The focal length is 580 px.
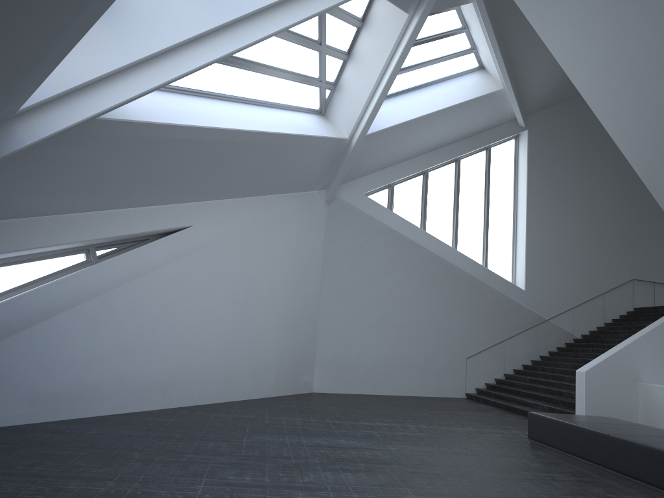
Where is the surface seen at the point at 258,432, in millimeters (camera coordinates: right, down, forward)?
(-1166, 2902, 9111)

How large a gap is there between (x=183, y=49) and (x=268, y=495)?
6.18 metres

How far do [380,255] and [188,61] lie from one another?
1063cm

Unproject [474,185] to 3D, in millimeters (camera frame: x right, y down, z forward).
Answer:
(5051, -2244, 20406)

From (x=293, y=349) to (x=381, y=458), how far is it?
8.01 meters

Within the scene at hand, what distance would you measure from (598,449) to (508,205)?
557 inches

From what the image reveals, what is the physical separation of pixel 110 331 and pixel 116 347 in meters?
0.31

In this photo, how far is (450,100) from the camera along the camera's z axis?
17551 millimetres

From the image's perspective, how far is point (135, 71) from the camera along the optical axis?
314 inches

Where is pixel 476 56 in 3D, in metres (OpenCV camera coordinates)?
(4.50, -5.99, 17.92)

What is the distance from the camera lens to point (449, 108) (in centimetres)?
1748

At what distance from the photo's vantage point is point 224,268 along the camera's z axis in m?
12.7

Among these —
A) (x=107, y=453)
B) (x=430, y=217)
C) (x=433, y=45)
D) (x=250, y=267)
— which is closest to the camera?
(x=107, y=453)

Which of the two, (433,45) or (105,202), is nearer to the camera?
(105,202)

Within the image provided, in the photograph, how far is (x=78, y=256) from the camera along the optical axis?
1010 cm

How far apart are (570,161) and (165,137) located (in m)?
16.7

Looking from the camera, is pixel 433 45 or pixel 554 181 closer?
pixel 433 45

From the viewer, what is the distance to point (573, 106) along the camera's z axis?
71.8ft

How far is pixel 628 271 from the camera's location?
72.1 feet

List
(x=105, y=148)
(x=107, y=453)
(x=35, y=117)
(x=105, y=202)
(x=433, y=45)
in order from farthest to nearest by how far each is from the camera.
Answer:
(x=433, y=45) > (x=105, y=202) > (x=105, y=148) > (x=35, y=117) > (x=107, y=453)

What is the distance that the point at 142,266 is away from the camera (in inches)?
413

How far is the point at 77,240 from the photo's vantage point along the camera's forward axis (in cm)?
944
